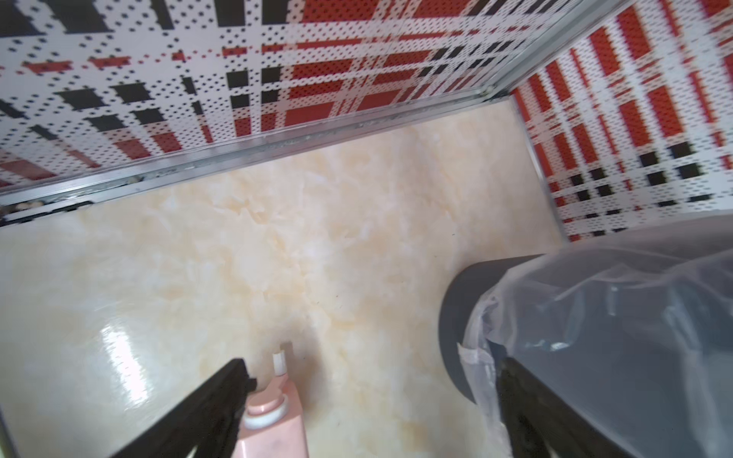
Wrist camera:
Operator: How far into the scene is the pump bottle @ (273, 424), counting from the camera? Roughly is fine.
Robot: Approximately 8 inches
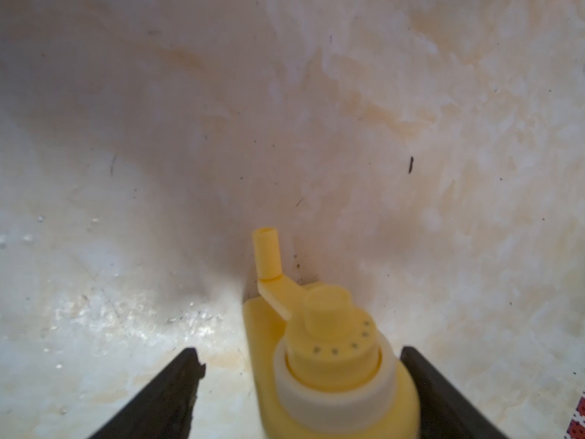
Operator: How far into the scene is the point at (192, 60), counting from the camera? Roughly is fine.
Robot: Approximately 4 inches
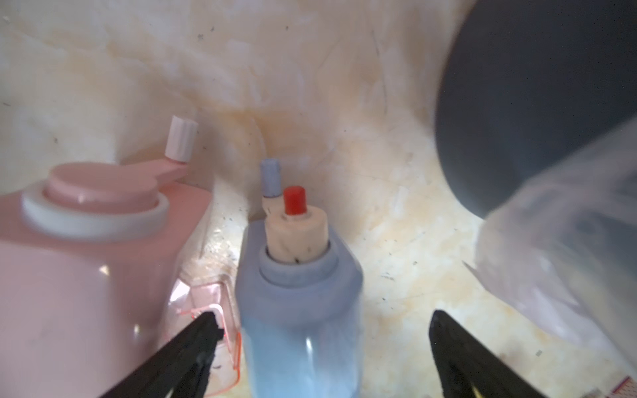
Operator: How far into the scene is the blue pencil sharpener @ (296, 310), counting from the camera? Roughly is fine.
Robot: Approximately 3 inches
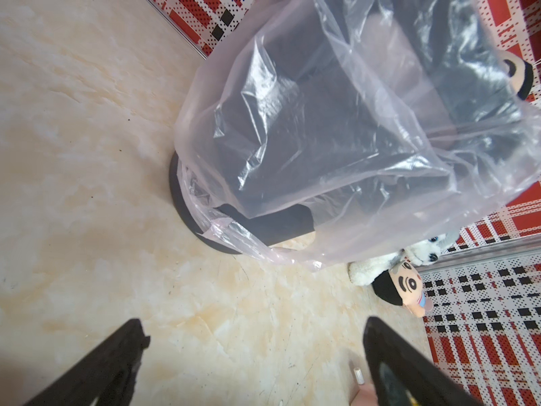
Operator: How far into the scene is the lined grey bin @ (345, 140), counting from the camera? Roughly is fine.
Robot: Approximately 5 inches
